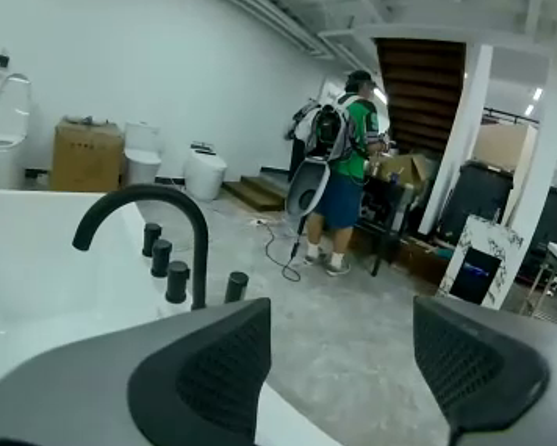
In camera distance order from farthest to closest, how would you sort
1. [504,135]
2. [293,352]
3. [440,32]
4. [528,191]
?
[504,135], [440,32], [528,191], [293,352]

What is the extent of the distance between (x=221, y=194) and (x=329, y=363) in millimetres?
2609

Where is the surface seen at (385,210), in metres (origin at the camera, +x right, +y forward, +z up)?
(1.202, 2.480, 0.123)

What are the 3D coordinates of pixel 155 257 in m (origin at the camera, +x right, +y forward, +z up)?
(-0.297, 0.573, -0.086)

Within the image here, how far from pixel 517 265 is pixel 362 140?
1809 millimetres

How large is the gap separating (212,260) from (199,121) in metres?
2.053

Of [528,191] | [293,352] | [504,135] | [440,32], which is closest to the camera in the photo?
[293,352]

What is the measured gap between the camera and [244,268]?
1.783 metres

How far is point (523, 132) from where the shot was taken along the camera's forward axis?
1.950m

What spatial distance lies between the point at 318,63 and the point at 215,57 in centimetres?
200.5

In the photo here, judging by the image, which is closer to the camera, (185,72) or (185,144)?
(185,72)

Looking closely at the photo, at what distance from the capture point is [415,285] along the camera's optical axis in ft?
6.391

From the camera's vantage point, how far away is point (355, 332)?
1327mm

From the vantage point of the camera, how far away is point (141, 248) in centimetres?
68.6

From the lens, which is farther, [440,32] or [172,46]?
[172,46]

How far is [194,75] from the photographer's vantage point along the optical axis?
2636 millimetres

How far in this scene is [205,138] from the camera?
3.139 meters

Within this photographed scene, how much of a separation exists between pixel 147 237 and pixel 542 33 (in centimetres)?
323.1

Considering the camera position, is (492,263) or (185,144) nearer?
(492,263)

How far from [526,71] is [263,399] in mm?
5780

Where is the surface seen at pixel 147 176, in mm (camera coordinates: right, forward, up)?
(-1330, 2327, 432)

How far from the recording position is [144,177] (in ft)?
7.588

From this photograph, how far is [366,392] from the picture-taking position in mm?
947
